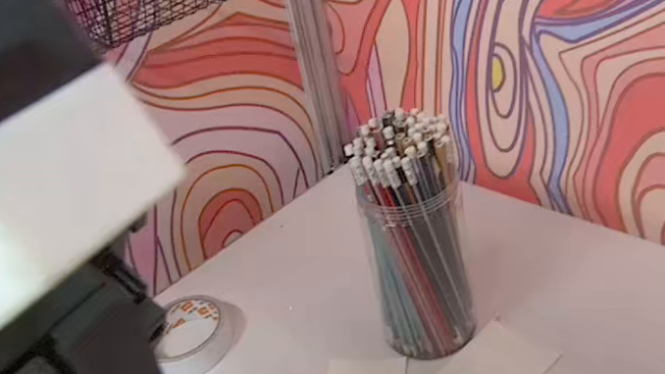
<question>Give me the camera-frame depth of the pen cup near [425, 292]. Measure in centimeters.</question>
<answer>approximately 53.9 cm</answer>
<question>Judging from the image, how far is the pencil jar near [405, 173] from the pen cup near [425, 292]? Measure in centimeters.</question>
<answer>approximately 10.6 cm</answer>
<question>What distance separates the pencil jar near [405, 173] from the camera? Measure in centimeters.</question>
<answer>approximately 47.9 cm</answer>
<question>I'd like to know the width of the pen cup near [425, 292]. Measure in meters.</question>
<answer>approximately 0.073 m</answer>
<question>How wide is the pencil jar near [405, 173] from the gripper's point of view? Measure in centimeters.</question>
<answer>approximately 7.4 cm</answer>
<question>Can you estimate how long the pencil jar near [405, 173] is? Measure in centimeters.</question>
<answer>approximately 20.2 cm</answer>
